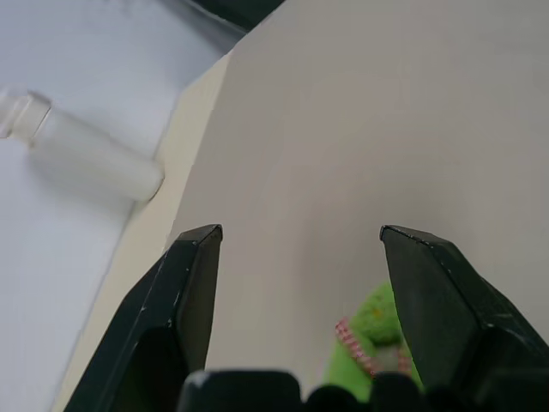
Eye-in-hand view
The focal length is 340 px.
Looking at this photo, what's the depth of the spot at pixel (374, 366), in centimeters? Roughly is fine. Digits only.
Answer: 17
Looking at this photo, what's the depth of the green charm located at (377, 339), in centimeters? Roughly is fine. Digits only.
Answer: 18
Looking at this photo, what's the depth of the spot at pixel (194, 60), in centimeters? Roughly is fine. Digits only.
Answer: 81
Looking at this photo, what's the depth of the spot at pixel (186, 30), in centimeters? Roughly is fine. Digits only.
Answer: 80
